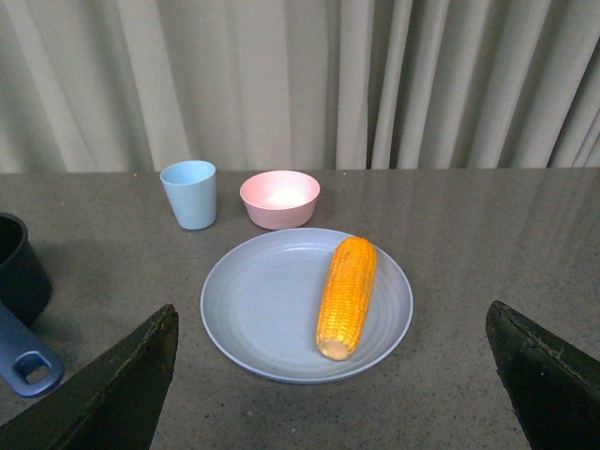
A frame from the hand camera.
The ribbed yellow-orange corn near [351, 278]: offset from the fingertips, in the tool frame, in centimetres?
Go 4.3 cm right, 16.7 cm down and 23.2 cm forward.
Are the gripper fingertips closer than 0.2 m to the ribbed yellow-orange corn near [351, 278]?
Nope
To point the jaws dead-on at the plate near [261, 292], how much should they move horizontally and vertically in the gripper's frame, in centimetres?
The in-plane displacement from the gripper axis to the plate near [261, 292] amounts to 5.4 cm left and 21.1 cm down.
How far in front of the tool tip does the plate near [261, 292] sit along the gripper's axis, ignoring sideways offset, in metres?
0.262 m more.
